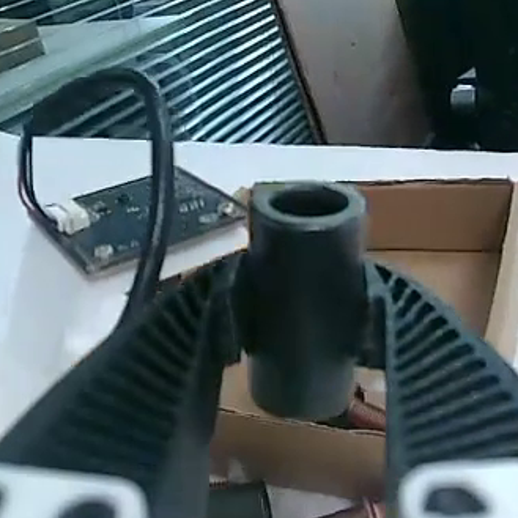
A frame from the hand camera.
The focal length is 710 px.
The estimated length of the upright sleeve at <306, 236> is 0.04m.
The upright sleeve at <306, 236> is roughly 0.02m across.
The depth at the upright sleeve at <306, 236> is 0.11m.
